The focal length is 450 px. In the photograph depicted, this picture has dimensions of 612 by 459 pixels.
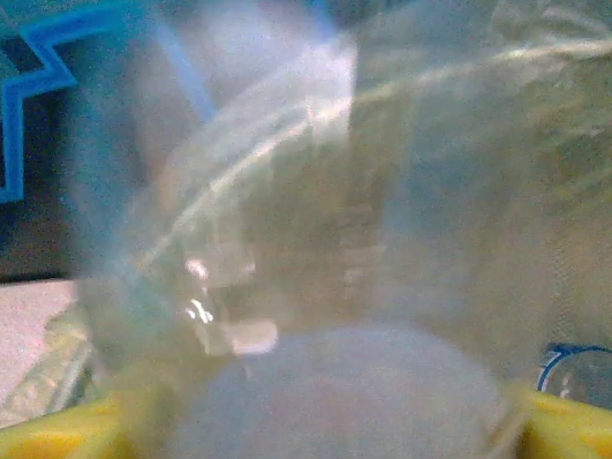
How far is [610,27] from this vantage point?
146mm

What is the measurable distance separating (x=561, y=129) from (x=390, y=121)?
0.07 meters

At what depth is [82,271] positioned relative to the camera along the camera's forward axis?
23.71 inches

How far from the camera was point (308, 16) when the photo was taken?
0.32 metres

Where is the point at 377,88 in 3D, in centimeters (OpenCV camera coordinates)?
(2.7, -5.4, 17.2)

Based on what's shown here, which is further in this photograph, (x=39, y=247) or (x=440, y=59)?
(x=39, y=247)

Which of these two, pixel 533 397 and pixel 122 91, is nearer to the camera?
pixel 533 397

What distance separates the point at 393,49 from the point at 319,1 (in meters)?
0.16

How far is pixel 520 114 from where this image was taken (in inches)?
6.77

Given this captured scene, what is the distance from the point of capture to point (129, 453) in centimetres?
7.5

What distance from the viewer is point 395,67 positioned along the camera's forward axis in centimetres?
17.1

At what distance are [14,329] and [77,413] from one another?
0.61 metres

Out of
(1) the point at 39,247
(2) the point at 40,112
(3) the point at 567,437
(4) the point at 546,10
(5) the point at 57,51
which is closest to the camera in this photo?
(3) the point at 567,437

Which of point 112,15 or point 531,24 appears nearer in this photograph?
point 531,24

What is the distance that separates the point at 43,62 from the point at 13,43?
23 mm

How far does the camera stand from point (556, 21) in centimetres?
15.2

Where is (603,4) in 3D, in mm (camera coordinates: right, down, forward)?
(98, -74, 145)

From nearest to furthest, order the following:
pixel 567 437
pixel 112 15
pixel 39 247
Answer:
1. pixel 567 437
2. pixel 112 15
3. pixel 39 247

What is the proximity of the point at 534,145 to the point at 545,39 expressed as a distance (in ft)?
0.14

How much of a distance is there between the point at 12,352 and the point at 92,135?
1.046 ft

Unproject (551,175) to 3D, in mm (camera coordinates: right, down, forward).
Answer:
(103, -23, 186)

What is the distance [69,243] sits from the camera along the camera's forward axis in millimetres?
561

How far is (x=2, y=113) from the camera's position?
41.8 centimetres
